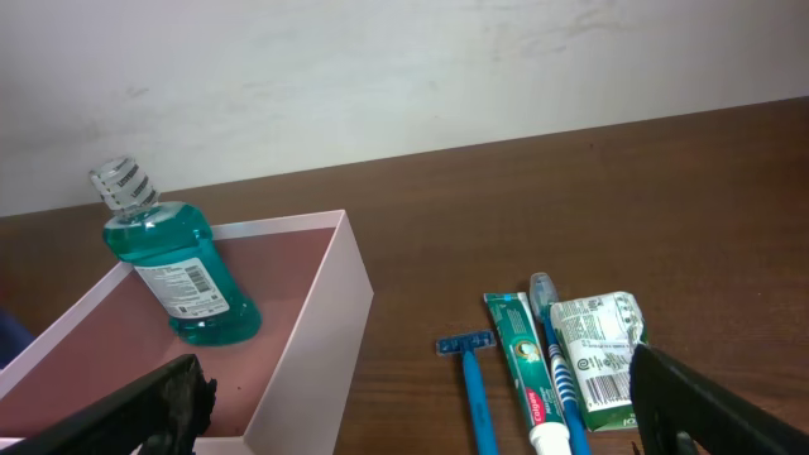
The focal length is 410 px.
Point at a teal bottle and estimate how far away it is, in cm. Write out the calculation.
Location: (158, 235)
Edge pixels: (104, 164), (241, 341)
Span in pixels = √((241 − 104)² + (341 − 164)²) = 224 px
Actual span ≈ 17.4 cm
Distance from the camera = focal length × actual span ÷ span in pixels = 410 × 17.4 ÷ 224 = 31.8 cm
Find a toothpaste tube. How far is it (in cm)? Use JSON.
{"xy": [549, 435], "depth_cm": 21.9}
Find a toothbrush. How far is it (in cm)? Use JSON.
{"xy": [544, 291], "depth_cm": 30.7}
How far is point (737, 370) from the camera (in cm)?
24.7
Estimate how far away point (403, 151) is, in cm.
63.2
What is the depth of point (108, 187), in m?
0.28
